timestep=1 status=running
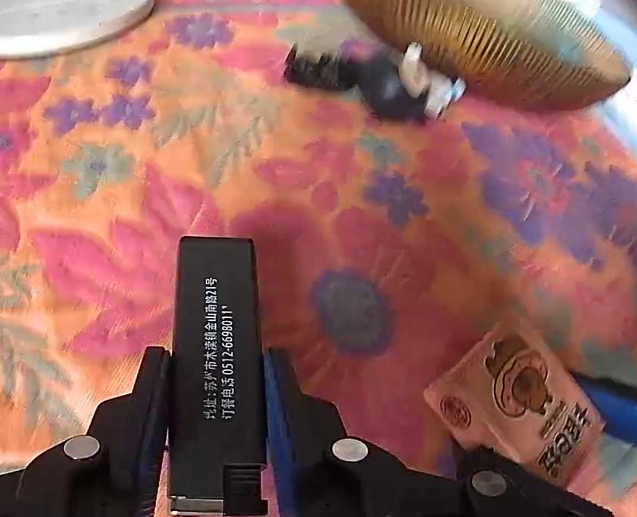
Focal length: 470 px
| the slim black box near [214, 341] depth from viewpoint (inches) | 4.6 |
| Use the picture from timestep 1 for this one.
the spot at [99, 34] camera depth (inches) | 9.3 |
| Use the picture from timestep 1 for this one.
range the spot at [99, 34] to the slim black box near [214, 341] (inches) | 8.8 |
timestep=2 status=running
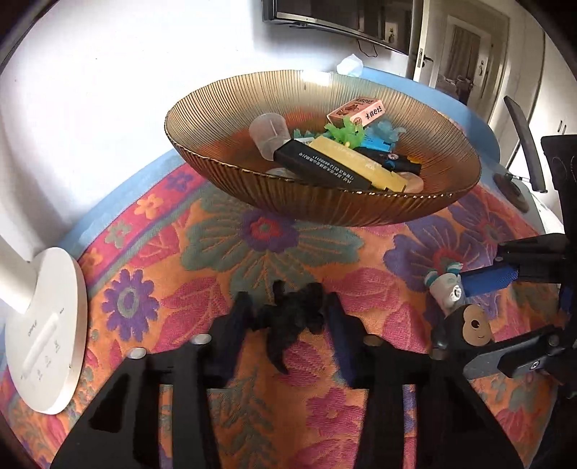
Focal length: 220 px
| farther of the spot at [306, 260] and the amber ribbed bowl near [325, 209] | spot at [306, 260] |
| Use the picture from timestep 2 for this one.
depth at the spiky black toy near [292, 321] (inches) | 4.2 |
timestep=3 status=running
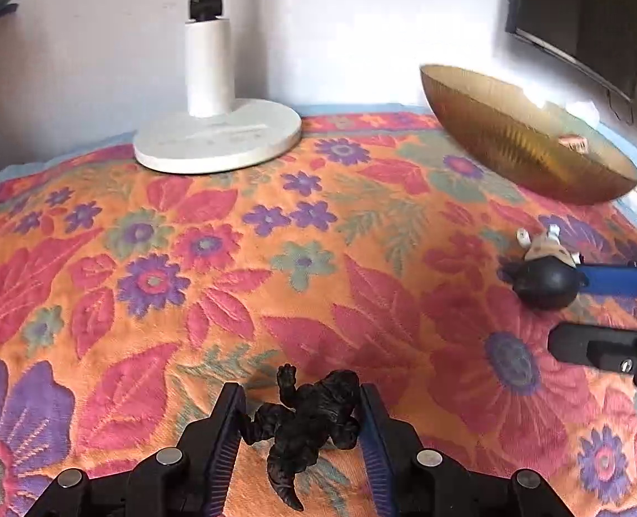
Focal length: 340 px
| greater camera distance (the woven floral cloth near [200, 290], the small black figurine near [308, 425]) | woven floral cloth |
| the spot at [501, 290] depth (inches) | 7.0 |
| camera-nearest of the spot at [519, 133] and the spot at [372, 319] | spot at [372, 319] |
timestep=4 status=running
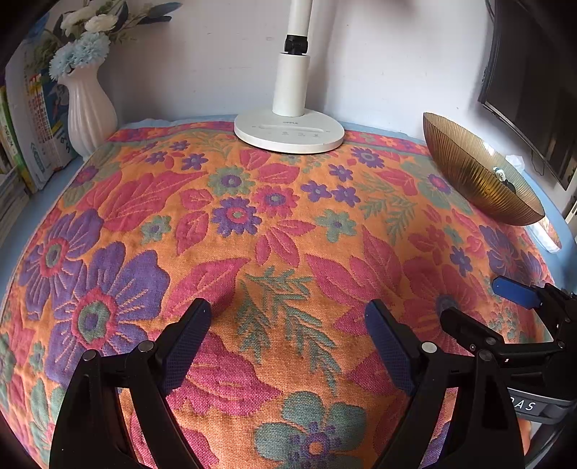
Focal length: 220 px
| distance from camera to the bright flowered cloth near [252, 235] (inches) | 6.3 |
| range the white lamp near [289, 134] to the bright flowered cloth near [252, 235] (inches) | 6.3 |
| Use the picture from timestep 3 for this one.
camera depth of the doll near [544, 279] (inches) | 5.9 |
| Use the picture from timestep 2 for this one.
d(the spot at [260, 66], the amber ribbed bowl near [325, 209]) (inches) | 13.8 |
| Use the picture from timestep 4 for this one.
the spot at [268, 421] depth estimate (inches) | 3.3 |
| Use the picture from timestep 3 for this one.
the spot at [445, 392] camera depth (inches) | 5.0 |
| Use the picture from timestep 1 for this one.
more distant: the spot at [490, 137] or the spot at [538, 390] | spot at [490, 137] |
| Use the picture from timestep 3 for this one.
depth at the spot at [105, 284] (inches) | 6.2 |
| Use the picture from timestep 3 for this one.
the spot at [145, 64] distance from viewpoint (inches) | 12.2 |
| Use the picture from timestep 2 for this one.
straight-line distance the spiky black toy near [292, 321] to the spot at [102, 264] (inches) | 6.2 |
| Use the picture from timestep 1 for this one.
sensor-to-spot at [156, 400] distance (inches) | 3.6 |
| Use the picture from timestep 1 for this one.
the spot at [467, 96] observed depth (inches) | 11.7 |
